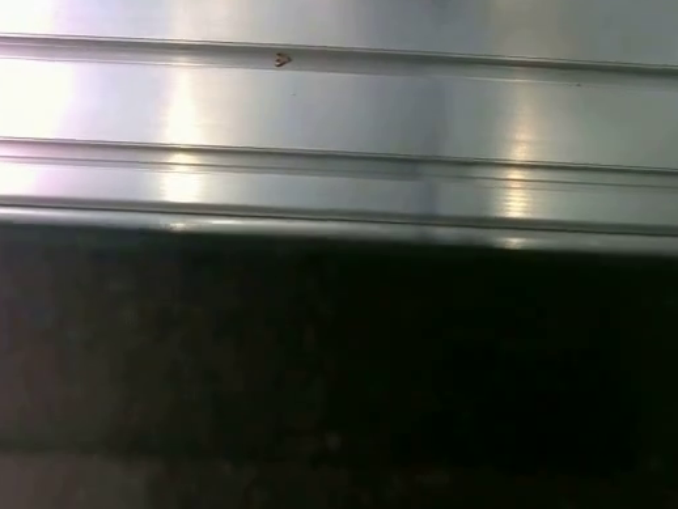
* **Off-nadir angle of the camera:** 3 deg
